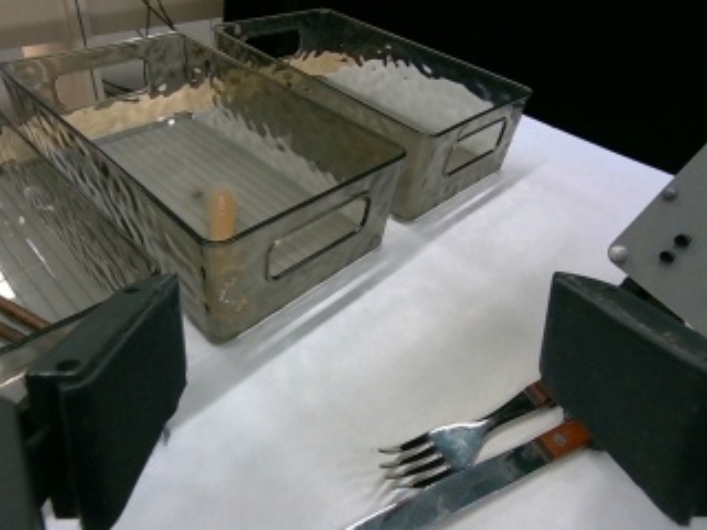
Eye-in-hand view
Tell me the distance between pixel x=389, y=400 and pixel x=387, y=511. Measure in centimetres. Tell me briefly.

Roughly 5.7 cm in a straight line.

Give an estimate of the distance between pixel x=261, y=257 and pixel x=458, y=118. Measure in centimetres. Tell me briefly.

Estimated: 30.5 cm.

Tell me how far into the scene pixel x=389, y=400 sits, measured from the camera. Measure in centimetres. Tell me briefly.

Depth: 25.8 cm.

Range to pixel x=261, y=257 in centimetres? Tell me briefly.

It's roughly 24.7 cm from the lens.

